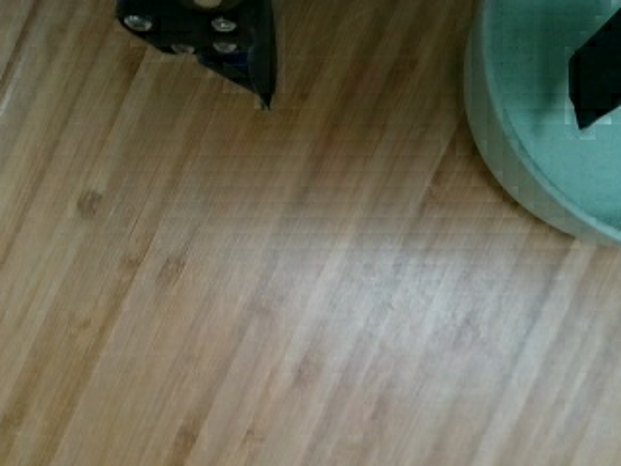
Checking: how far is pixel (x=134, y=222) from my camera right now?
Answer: about 8.4 in
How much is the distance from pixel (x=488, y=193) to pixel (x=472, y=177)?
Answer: about 0.3 in
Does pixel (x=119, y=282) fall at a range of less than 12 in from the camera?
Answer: yep
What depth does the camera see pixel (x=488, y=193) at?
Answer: about 8.1 in
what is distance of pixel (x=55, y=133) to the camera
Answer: about 8.4 in
